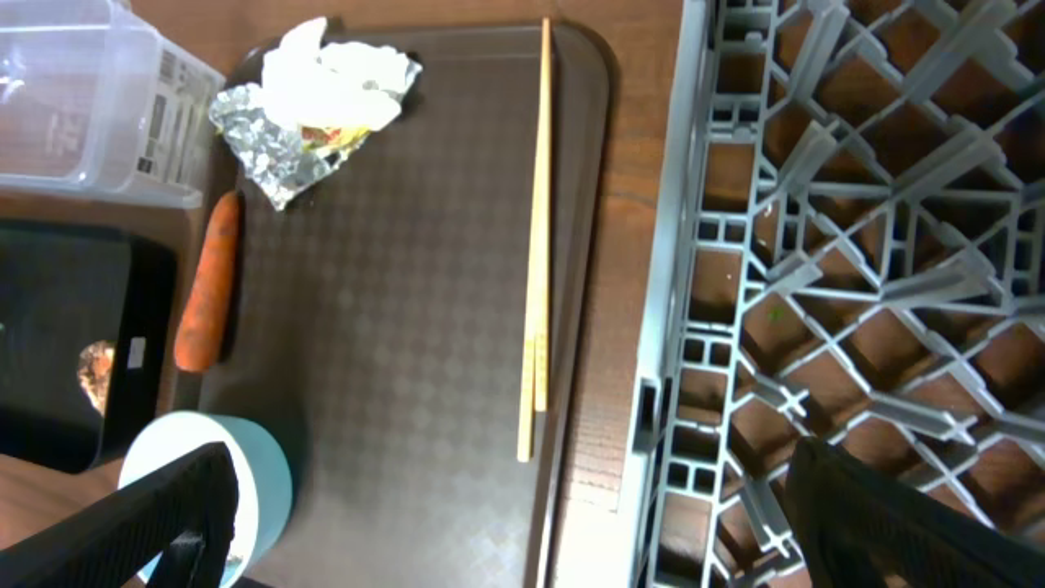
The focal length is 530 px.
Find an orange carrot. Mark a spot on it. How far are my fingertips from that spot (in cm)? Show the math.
Where the fingertips would meet: pixel (516, 485), depth ≈ 9.5 cm
Orange carrot: pixel (201, 329), depth ≈ 37.7 cm
Ahead = object depth - fingertip depth = 37.7 - 9.5 = 28.2 cm
Right of the fingertips ≈ -22.6 cm
Down from the fingertips ≈ -0.8 cm
Total distance = √(ahead² + right² + down²) = √(28.2² + (-22.6)² + (-0.8)²) = 36.1 cm
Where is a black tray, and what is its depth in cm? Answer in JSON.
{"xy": [368, 366], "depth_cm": 36.1}
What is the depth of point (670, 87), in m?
0.319
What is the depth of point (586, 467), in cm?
31.2
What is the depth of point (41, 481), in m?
0.450
